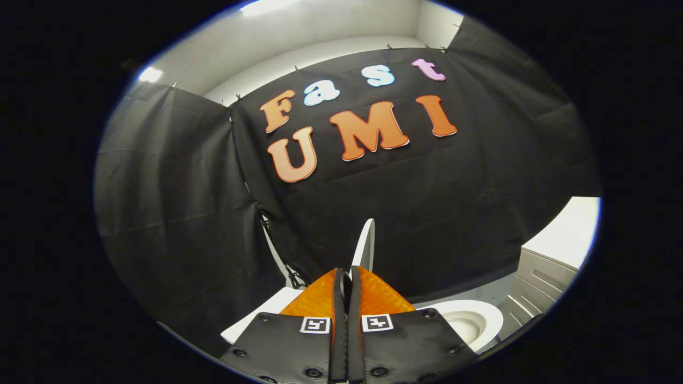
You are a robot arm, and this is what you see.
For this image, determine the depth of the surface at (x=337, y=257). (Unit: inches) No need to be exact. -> ~43 inches
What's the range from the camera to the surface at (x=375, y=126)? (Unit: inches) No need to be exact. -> ~35 inches
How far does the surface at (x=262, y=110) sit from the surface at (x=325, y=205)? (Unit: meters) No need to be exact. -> ~0.93 meters
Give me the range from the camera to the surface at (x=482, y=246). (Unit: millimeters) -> ~829 millimeters
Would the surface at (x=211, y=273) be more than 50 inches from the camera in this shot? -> No
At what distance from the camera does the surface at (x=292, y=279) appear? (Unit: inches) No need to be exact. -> ~47 inches
